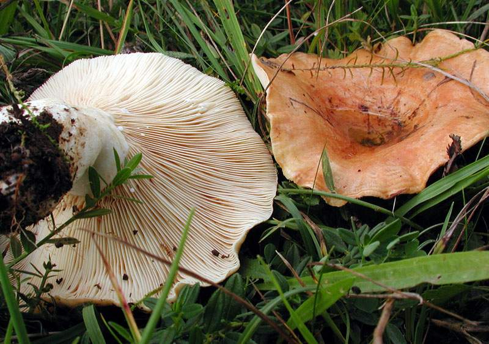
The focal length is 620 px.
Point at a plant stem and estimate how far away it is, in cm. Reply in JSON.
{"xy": [350, 201], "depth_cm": 25.8}
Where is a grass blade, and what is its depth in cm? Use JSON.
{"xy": [321, 300], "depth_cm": 22.0}
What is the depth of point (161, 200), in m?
0.262
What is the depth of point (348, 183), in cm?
26.3
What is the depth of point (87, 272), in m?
0.252
